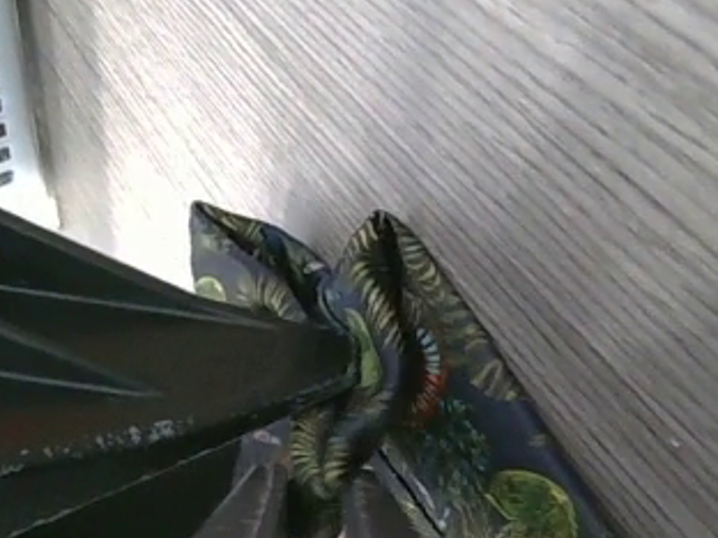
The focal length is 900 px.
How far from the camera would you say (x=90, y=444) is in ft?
0.409

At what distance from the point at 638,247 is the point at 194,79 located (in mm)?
139

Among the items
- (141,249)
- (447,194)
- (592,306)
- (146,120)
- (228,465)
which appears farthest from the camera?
(141,249)

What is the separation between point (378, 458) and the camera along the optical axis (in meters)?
0.172

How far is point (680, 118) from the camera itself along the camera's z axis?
9.9cm

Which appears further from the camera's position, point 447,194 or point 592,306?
point 447,194

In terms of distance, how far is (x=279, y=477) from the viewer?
13.7 centimetres

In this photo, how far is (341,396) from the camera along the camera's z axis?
0.159m

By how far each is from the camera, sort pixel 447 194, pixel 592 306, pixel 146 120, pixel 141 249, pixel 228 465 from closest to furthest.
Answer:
pixel 592 306
pixel 447 194
pixel 228 465
pixel 146 120
pixel 141 249

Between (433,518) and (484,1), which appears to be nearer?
(484,1)

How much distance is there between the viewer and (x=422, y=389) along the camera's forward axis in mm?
154

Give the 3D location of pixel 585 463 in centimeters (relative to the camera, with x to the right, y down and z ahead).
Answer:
(3.2, 2.7, 12.6)

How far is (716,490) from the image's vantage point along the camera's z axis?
0.347ft

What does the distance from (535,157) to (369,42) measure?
0.041 meters

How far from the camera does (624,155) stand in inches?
4.23

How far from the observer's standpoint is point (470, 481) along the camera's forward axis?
148 millimetres

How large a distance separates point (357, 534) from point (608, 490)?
0.125 ft

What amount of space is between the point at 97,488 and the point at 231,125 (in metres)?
0.103

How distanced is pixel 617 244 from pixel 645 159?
0.038ft

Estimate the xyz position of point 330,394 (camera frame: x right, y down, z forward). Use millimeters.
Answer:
(-5, 22, 156)

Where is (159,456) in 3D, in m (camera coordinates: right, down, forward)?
(-0.030, 0.028, 0.133)

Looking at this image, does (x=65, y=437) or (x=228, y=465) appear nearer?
(x=65, y=437)

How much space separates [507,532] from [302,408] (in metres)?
0.040
